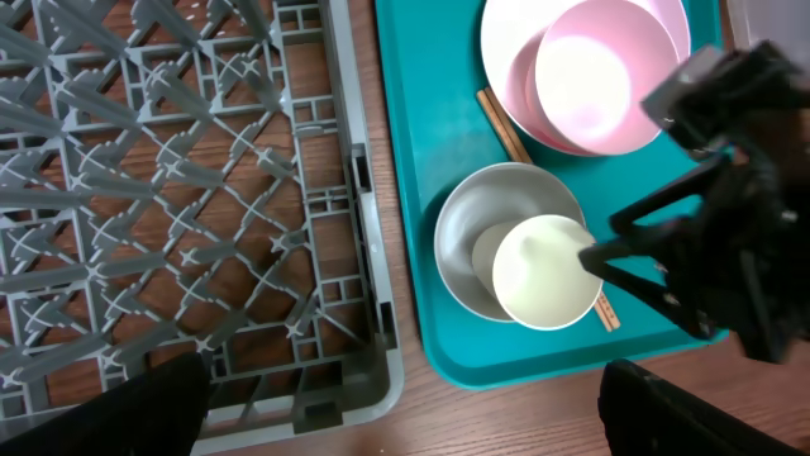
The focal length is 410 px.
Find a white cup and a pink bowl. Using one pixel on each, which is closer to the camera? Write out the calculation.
White cup: at (527, 266), depth ≈ 26.8 cm
Pink bowl: at (609, 61), depth ≈ 35.8 cm
Depths: 26.8 < 35.8
Closer: white cup
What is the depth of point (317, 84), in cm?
32.9
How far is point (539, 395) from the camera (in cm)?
36.7
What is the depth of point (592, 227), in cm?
36.6
